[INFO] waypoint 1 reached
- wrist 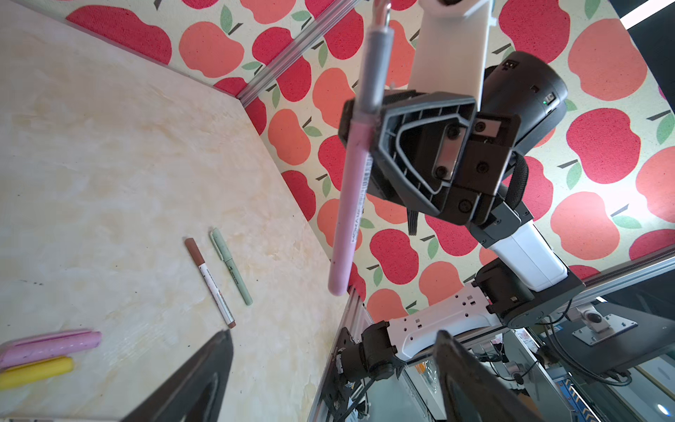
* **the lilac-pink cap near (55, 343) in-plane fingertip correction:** Left by 0.233 m; down by 0.099 m
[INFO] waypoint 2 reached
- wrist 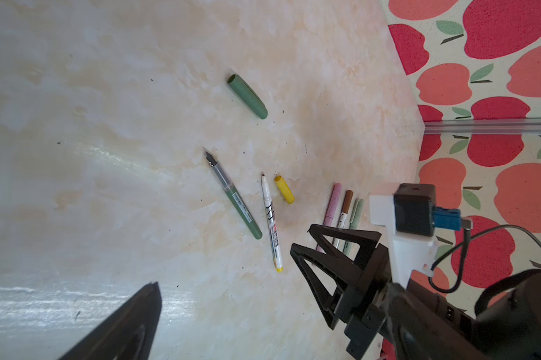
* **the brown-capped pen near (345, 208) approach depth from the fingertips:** 0.290 m
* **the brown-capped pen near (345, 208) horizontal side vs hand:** Right
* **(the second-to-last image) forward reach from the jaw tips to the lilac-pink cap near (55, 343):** 0.071 m
